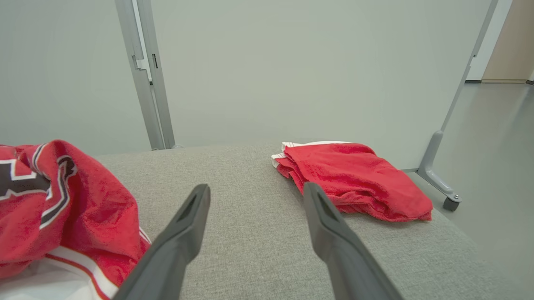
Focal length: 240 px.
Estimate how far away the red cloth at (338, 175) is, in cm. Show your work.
True size ~ 18.1 cm
Edges: (278, 163), (421, 192)
Size in the image = sqrt((421 - 278)**2 + (192 - 163)**2) = 146 px
Depth = focal length * true size / size in the image = 240 * 18.1 / 146 = 29.8 cm
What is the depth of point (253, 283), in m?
0.21
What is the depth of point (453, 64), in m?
0.74
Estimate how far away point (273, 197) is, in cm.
31.0
